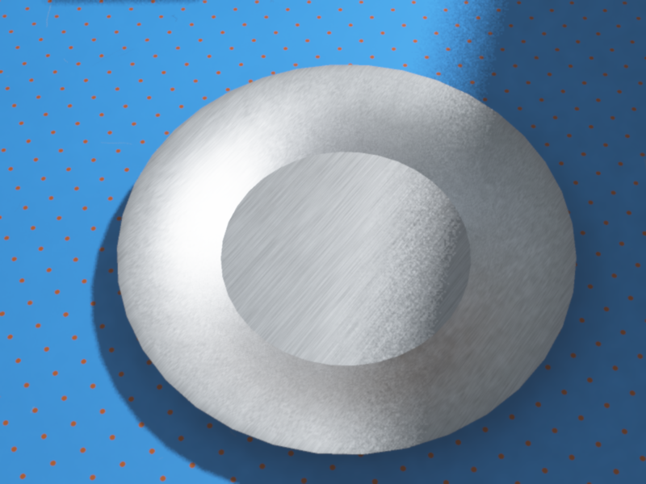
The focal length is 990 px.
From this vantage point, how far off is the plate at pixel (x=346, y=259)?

14.0 in

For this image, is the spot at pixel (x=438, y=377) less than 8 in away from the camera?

no

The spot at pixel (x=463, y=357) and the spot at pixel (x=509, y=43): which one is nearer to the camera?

the spot at pixel (x=463, y=357)

